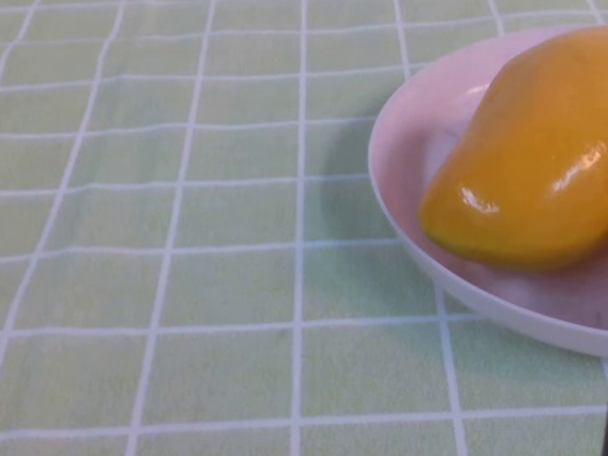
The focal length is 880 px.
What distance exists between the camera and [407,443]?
0.257 metres

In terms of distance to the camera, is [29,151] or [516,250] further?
[29,151]

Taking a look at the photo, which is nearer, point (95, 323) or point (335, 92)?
point (95, 323)

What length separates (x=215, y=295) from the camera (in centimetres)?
31.0

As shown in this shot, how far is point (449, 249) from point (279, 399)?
73 millimetres

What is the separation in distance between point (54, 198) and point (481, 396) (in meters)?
0.191

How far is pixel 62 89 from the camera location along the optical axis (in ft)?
1.386

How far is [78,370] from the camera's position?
0.949 ft

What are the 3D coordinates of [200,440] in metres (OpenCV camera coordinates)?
(-0.031, 0.064, 0.264)

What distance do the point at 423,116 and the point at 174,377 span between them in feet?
0.513

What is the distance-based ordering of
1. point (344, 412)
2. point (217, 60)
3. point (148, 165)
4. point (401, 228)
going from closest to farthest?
point (344, 412)
point (401, 228)
point (148, 165)
point (217, 60)

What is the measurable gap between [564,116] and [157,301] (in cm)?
15.1

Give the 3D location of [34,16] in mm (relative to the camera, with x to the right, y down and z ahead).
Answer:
(-143, -112, 481)

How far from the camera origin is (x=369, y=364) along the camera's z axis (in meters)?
0.281

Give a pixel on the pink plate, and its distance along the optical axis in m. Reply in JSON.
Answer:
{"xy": [404, 126], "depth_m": 0.359}

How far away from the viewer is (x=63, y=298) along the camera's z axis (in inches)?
12.42

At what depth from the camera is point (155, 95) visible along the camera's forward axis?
414 mm

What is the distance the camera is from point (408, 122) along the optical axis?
1.188ft
